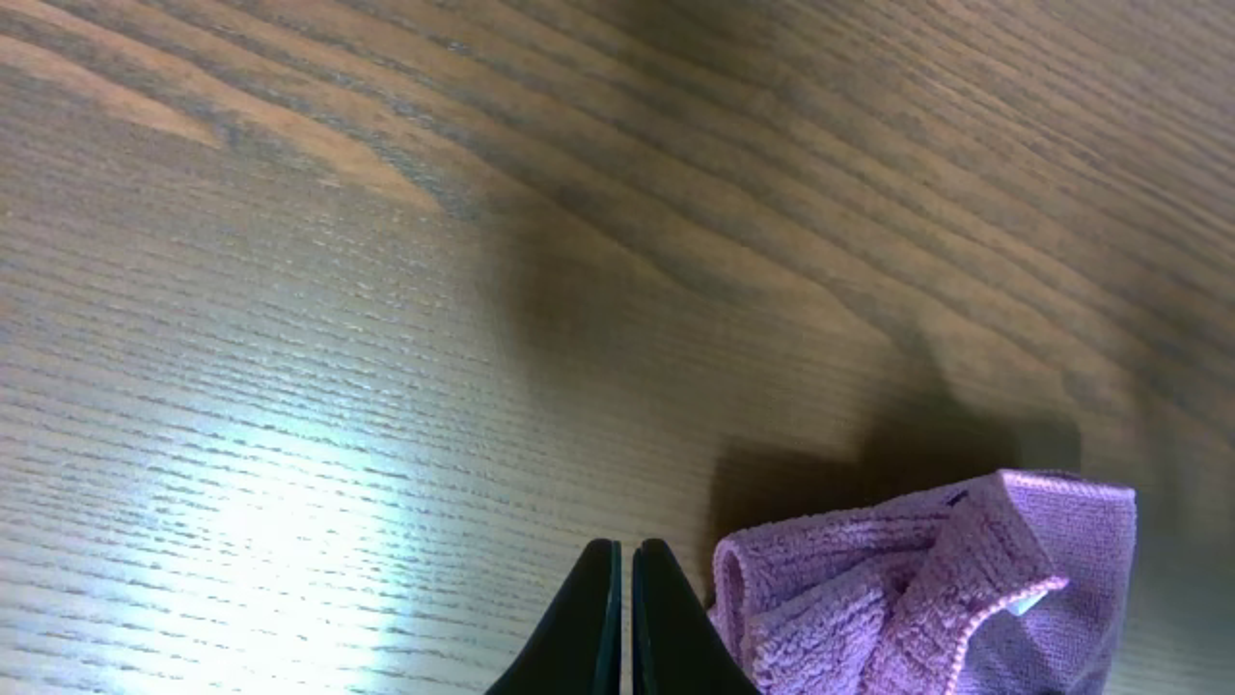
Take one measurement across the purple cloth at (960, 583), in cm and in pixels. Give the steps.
Physical span ≈ 13.8 cm
Endpoints: (716, 583), (1127, 583)
Span in the image = 1127 − 716 = 411 px
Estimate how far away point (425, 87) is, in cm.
18.0
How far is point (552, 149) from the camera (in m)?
0.19
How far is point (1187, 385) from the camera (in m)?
0.26
